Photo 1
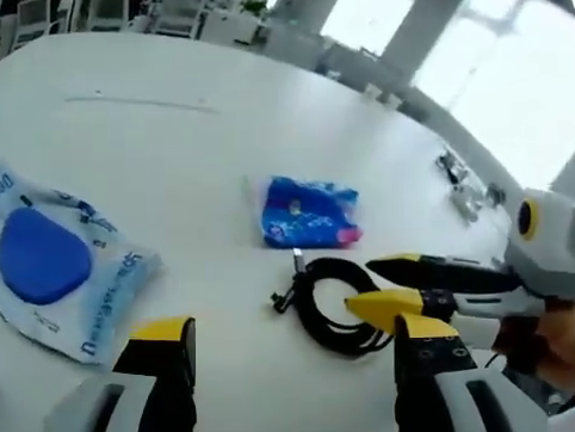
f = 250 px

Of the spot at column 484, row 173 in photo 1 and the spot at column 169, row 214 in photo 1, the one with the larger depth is the spot at column 484, row 173 in photo 1.
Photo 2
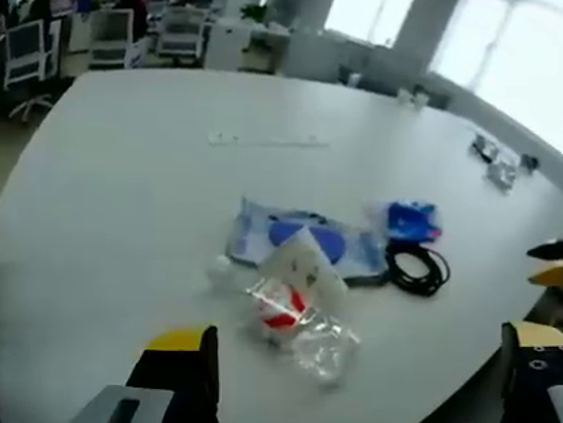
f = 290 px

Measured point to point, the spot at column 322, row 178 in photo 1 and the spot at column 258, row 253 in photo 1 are 18.6 centimeters apart.
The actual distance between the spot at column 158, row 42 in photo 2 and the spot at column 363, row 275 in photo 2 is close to 306.6 centimeters.
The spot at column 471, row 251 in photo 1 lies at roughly 46.1 centimeters from the camera.
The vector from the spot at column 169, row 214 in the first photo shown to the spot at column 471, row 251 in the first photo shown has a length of 58.7 centimeters.
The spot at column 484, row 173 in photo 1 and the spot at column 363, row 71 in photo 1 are 145.2 centimeters apart.
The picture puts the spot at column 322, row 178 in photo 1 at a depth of 37.9 centimeters.
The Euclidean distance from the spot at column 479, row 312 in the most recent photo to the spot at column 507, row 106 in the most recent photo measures 241.0 centimeters.
